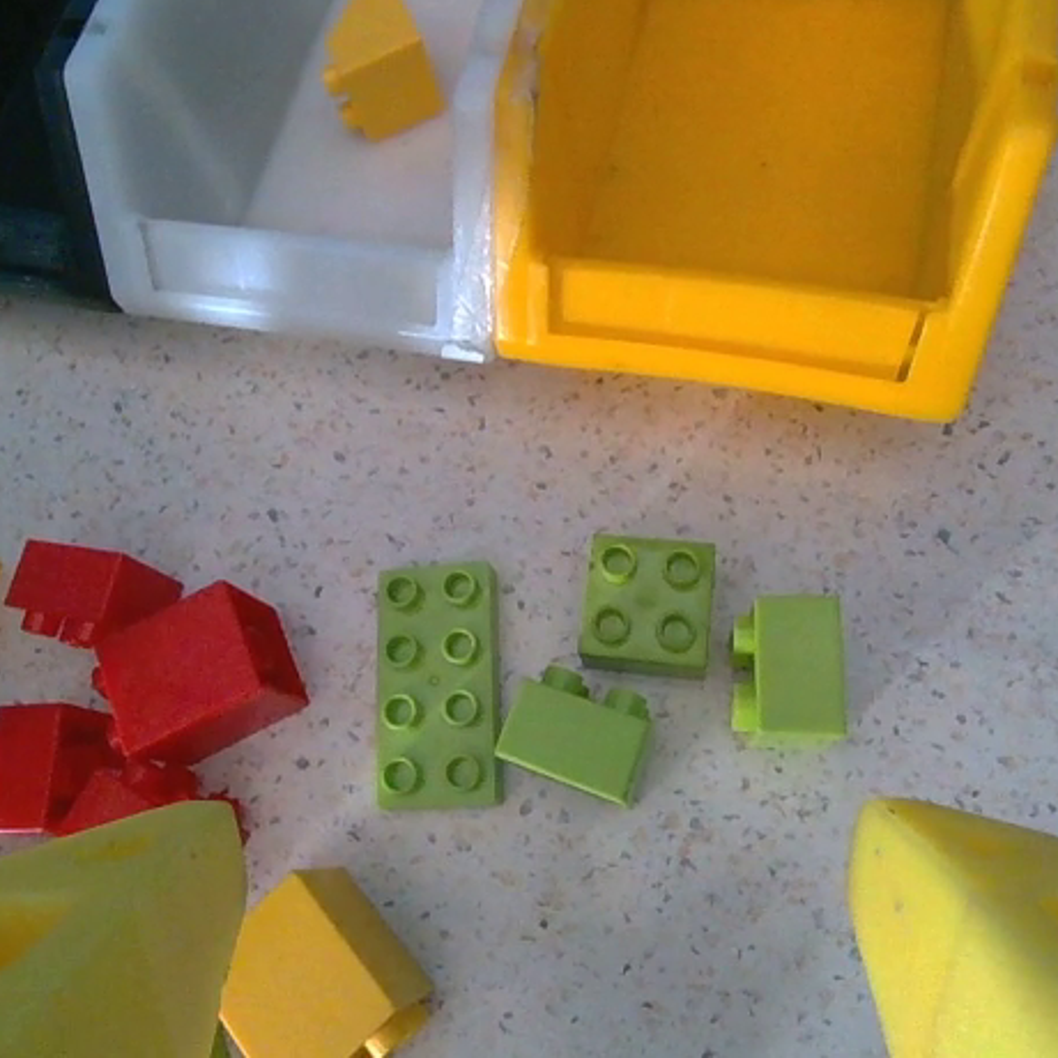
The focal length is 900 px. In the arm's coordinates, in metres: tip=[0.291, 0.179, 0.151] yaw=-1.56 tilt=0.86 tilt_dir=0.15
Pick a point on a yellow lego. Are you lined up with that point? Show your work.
Yellow lego: pixel (320, 967)
Going straight down, the gripper lands at: (632, 870)
Error right in the picture ≈ -0.066 m
Error up in the picture ≈ -0.020 m
Picture right, in the arm's axes = (cos(yaw), sin(yaw)) = (cos(-1.56), sin(-1.56)) = (0.011, -1.000)
Picture up, in the arm's axes = (-sin(yaw), cos(yaw)) = (1.000, 0.011)
Move = error right × picture right + error up × picture up = -0.066 × (0.011, -1.000) + (-0.020) × (1.000, 0.011) = (-0.021, 0.066) m
Goal = tip + move = (0.291, 0.179) + (-0.021, 0.066) = (0.270, 0.245) m
Distance to move = √((-0.021)² + 0.066²) = 0.069 m
Lined up (within 0.02 m)? 0.069 ≥ 0.02, so no
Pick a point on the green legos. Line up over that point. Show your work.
Green legos: pixel (438, 684)
Going straight down, the gripper lands at: (632, 870)
Error right in the picture ≈ -0.048 m
Error up in the picture ≈ 0.046 m
Picture right, in the arm's axes = (cos(yaw), sin(yaw)) = (cos(-1.56), sin(-1.56)) = (0.011, -1.000)
Picture up, in the arm's axes = (-sin(yaw), cos(yaw)) = (1.000, 0.011)
Move = error right × picture right + error up × picture up = -0.048 × (0.011, -1.000) + 0.046 × (1.000, 0.011) = (0.045, 0.049) m
Goal = tip + move = (0.291, 0.179) + (0.045, 0.049) = (0.336, 0.228) m
Distance to move = √(0.045² + 0.049²) = 0.067 m
Already lined up (within 0.02 m)? 0.067 ≥ 0.02, so no
